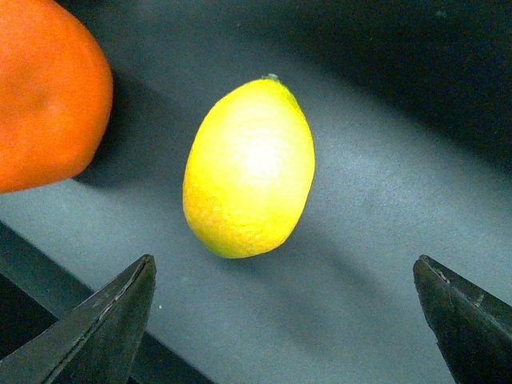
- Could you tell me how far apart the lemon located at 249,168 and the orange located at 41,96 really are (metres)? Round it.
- 0.09 metres.
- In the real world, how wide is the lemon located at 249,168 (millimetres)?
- 54 millimetres.
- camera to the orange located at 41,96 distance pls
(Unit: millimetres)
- 126 millimetres.
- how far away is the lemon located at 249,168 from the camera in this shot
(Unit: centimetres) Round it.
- 12 centimetres.
